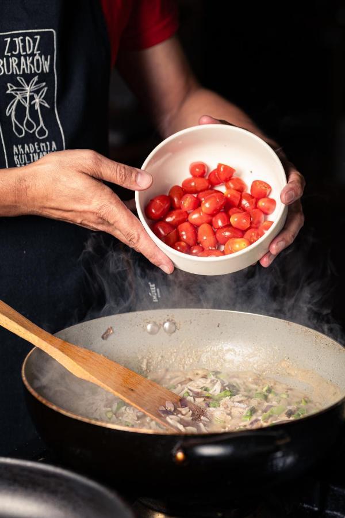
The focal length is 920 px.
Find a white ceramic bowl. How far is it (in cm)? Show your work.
Pixel: (213, 153)
Edges: (200, 125), (233, 270)
Size in the image = sqrt((233 - 200)^2 + (270 - 125)^2) = 149 px
Actual size ≈ 14.5 cm
Distance from the camera = focal length * actual size / size in the image = 920 * 14.5 / 149 = 89.5 cm
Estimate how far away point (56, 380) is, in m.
0.826
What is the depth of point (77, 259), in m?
1.020
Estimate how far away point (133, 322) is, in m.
0.917
